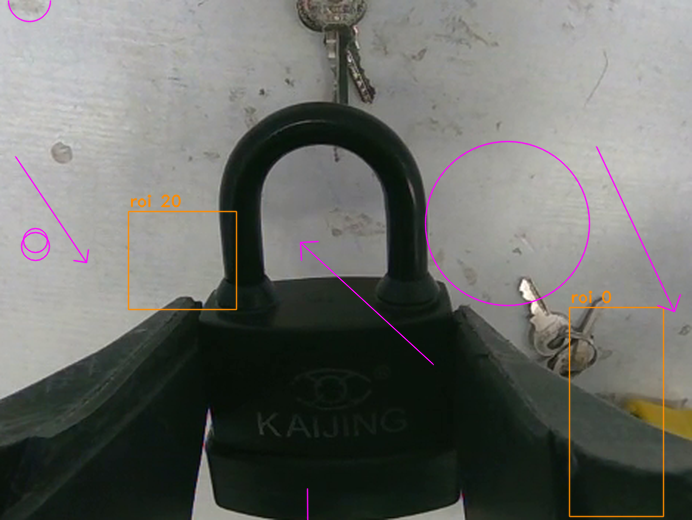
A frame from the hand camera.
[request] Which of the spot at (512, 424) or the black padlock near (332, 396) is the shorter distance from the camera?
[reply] the spot at (512, 424)
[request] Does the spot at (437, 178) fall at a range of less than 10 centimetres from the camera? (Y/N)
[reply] N
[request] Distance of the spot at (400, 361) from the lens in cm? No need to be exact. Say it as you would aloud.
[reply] thirteen centimetres
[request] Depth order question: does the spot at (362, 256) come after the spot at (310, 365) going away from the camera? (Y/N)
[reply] Y
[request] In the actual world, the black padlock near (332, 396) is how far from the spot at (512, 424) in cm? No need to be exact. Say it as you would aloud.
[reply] five centimetres
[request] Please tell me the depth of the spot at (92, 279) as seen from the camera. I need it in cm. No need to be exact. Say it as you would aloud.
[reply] twenty-three centimetres
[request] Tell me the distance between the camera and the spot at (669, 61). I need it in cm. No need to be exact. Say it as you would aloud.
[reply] twenty-two centimetres
